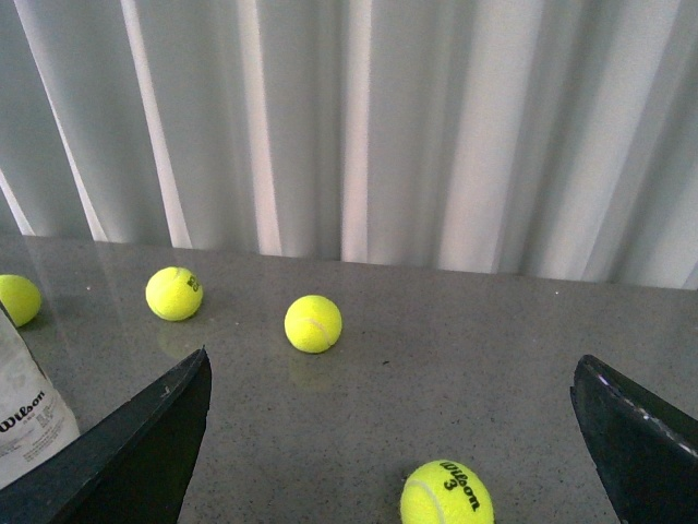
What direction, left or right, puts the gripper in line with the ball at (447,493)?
Right
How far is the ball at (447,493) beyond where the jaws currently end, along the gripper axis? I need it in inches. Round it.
Approx. 4 in
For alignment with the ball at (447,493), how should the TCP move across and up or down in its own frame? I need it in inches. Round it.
Right 2 in; down 9 in
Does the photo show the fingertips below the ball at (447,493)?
No
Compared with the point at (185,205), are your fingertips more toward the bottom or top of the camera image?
Bottom
